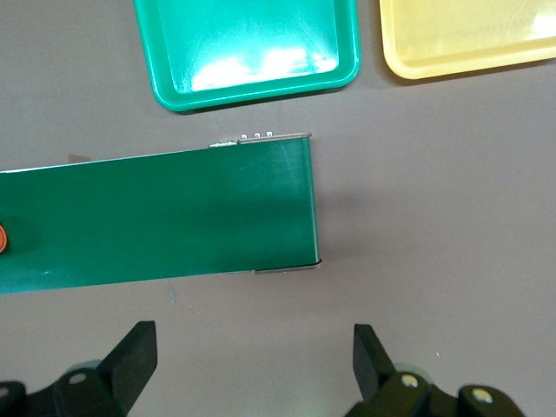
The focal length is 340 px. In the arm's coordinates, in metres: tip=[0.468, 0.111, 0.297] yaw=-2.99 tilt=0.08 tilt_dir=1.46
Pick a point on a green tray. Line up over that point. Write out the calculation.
Green tray: at (215, 52)
Where the gripper would land: (272, 223)
Offset right in the picture ≈ -0.070 m
Offset up in the picture ≈ 0.205 m
Picture right, in the arm's axes = (cos(yaw), sin(yaw)) = (cos(-2.99), sin(-2.99)) = (-0.989, -0.151)
Picture up, in the arm's axes = (-sin(yaw), cos(yaw)) = (0.151, -0.989)
Move = offset right · picture right + offset up · picture up = -0.070 · (-0.989, -0.151) + 0.205 · (0.151, -0.989) = (0.100, -0.192) m
New position = tip + move = (0.468, 0.111) + (0.100, -0.192) = (0.568, -0.081) m
Length of the move = √(0.100² + (-0.192)²) = 0.216 m
Already lined up (within 0.02 m)? 0.216 ≥ 0.02, so no
